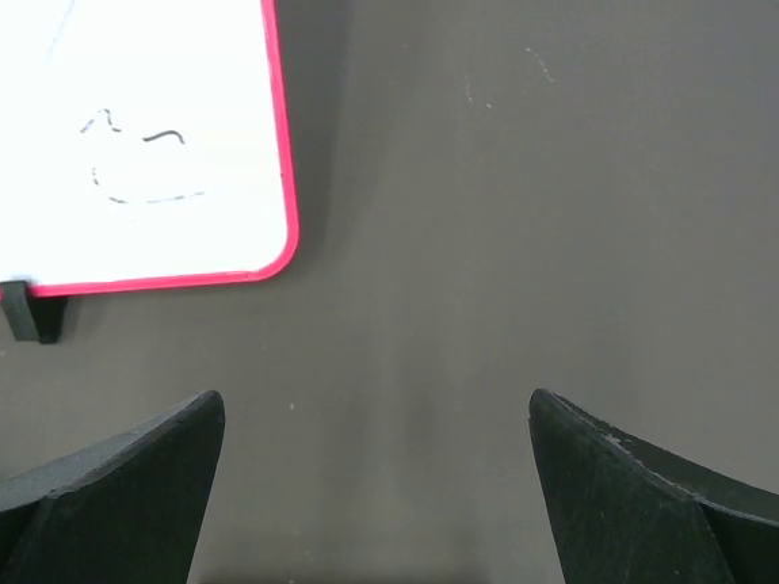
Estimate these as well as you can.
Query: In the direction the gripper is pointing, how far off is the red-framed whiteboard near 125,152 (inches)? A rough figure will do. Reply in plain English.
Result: The approach depth from the fingertips to the red-framed whiteboard near 125,152 is about 5 in.
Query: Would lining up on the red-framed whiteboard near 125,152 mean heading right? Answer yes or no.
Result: no
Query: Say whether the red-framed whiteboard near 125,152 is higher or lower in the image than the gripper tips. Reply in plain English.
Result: In the image, the red-framed whiteboard near 125,152 appears higher than the gripper tips.
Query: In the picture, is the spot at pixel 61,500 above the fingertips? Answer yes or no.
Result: No.
